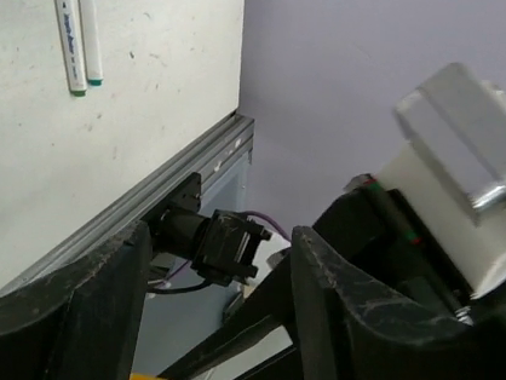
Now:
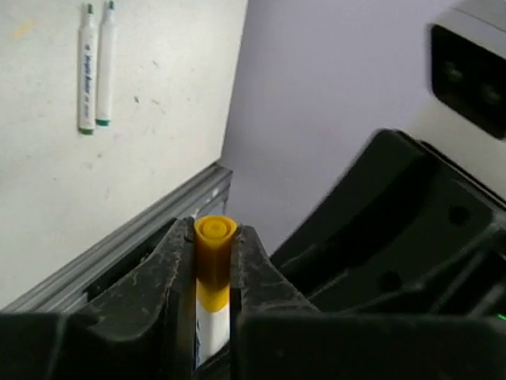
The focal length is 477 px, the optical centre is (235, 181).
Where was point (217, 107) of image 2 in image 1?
[227, 54]
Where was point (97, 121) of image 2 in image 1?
[89, 81]
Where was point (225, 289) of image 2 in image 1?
moved
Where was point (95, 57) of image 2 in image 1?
[74, 15]
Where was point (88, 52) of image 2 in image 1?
[66, 10]
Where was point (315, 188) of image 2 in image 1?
[339, 129]
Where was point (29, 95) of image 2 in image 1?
[8, 61]
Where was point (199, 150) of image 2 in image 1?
[212, 101]
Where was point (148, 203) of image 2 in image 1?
[162, 160]
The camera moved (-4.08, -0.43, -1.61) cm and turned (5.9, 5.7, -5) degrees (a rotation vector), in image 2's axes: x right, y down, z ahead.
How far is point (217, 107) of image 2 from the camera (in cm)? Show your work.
In image 1: (227, 54)
Lens distortion: small
Without the rotation = (227, 54) rotated by (-5.9, -5.7, 5) degrees = (189, 103)
Parallax in x = 189 - 217 = -28 px
Pixels from centre = 189 - 235 = -46 px
Depth = (focal length × move right - pixels from centre × move ahead) / parallax = (477 × (-4.08) - (-46) × (-1.61)) / (-28) = (-1946.16 - 74.06) / (-28) = -2020.22 / (-28) = 72.2 cm
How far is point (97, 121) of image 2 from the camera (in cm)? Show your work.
In image 1: (89, 81)
Lens distortion: small
Without the rotation = (89, 81) rotated by (-5.9, -5.7, 5) degrees = (46, 114)
Parallax in x = 46 - 97 = -51 px
Pixels from centre = 46 - 235 = -189 px
Depth = (focal length × move right - pixels from centre × move ahead) / parallax = (477 × (-4.08) - (-189) × (-1.61)) / (-51) = (-1946.16 - 304.29) / (-51) = -2250.45 / (-51) = 44.1 cm
